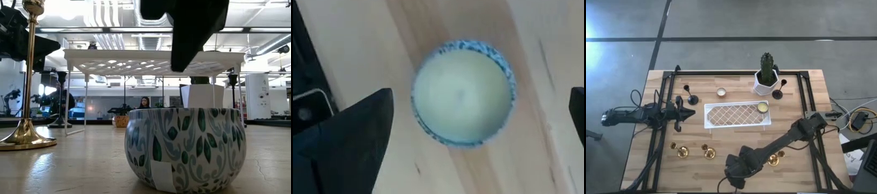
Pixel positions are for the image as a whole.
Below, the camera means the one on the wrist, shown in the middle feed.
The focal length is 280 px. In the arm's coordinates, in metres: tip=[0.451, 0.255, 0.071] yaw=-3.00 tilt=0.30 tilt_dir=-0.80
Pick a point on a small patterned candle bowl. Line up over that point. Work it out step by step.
Small patterned candle bowl: at (463, 93)
Going straight down, the gripper lands at: (496, 81)
Offset right in the image ≈ -0.018 m
Offset up in the image ≈ -0.007 m
Image right, in the arm's axes = (cos(yaw), sin(yaw)) = (cos(-3.00), sin(-3.00)) = (-0.990, -0.141)
Image up, in the arm's axes = (-sin(yaw), cos(yaw)) = (0.141, -0.990)
Move = offset right · image right + offset up · image up = -0.018 · (-0.990, -0.141) + (-0.007) · (0.141, -0.990) = (0.017, 0.009) m
Target = tip + move = (0.451, 0.255) + (0.017, 0.009) = (0.468, 0.264) m
Distance to move = √(0.017² + 0.009²) = 0.019 m
Lined up to begin with (within 0.02 m)? 0.019 < 0.02, so yes
